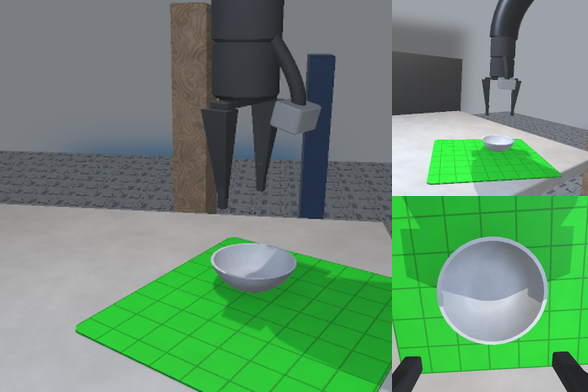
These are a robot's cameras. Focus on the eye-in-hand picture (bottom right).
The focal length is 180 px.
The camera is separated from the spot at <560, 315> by 0.18 meters.
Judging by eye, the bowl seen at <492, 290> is 0.17 meters from the camera.
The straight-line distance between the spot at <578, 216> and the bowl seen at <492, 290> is 0.10 meters.
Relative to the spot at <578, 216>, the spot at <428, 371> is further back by 0.03 meters.
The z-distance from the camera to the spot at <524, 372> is 0.20 meters.
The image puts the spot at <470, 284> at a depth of 0.17 meters.
